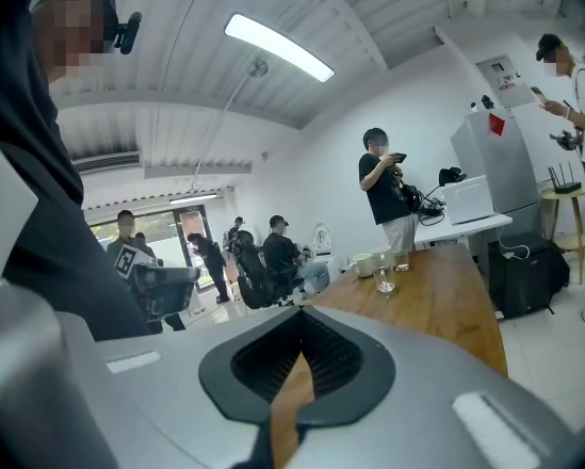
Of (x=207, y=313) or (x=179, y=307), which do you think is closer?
(x=179, y=307)

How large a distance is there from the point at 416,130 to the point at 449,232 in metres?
1.45

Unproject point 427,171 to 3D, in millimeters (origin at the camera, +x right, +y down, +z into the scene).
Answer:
(1510, -702, 1377)

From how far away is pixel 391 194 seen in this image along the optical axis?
45.89 inches

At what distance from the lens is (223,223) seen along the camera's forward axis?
4753 millimetres

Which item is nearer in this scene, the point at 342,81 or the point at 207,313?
the point at 342,81

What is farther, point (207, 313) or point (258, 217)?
point (258, 217)

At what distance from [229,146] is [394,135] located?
2735 mm

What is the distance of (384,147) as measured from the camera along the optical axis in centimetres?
121.2

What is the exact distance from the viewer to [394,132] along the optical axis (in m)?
1.51

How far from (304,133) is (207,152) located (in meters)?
1.84

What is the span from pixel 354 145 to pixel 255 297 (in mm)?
2233

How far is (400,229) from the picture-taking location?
118.4cm

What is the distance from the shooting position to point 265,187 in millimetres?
3462

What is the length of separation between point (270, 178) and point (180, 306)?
3.29 meters

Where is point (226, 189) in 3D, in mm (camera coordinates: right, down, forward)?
(-2033, -1371, 4647)

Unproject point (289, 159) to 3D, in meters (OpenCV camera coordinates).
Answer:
(-0.069, -1.397, 2.811)

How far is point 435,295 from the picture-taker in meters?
0.35

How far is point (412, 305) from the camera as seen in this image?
14.34 inches

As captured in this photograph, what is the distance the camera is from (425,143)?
1303mm

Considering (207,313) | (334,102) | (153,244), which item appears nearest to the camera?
(334,102)

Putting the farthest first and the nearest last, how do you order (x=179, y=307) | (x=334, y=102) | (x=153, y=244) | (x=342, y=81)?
(x=153, y=244), (x=334, y=102), (x=342, y=81), (x=179, y=307)

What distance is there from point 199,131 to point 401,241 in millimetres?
2989
